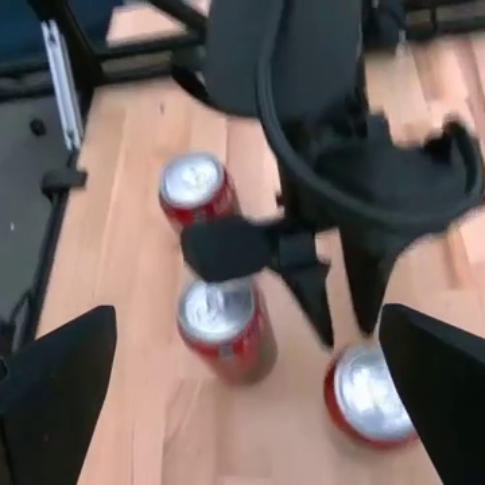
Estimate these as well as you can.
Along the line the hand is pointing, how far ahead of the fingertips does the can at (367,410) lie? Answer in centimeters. 10.3 centimeters
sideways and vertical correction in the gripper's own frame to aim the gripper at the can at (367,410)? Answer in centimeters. Right 7.8 centimeters and down 11.9 centimeters
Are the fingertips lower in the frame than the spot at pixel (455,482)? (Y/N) N
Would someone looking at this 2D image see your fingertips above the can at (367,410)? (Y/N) Y
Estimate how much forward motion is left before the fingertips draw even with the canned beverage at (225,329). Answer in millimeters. 155 millimeters
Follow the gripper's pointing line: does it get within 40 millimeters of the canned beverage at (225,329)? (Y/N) N
